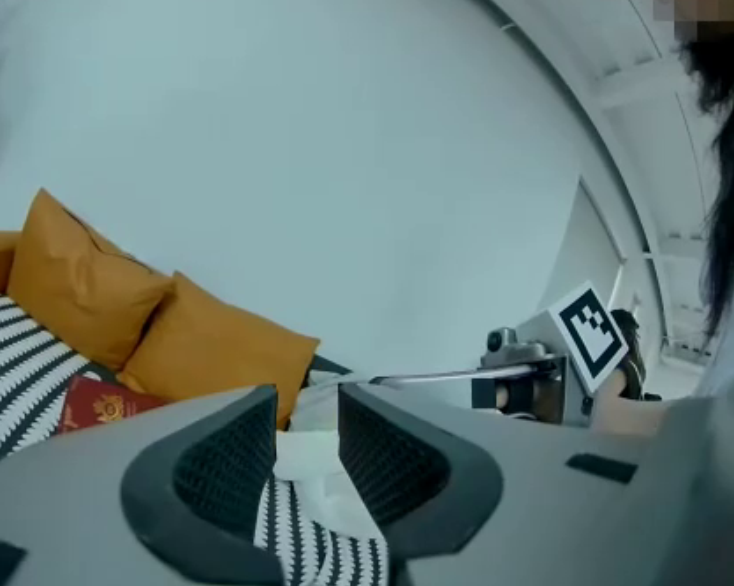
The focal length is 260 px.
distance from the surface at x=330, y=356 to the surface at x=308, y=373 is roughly 13.3 cm
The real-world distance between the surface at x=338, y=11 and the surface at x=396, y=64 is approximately 28.7 cm.
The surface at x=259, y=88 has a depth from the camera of 68.6 cm.
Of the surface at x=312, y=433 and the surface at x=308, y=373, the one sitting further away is the surface at x=308, y=373.
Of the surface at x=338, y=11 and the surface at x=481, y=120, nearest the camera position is the surface at x=338, y=11.
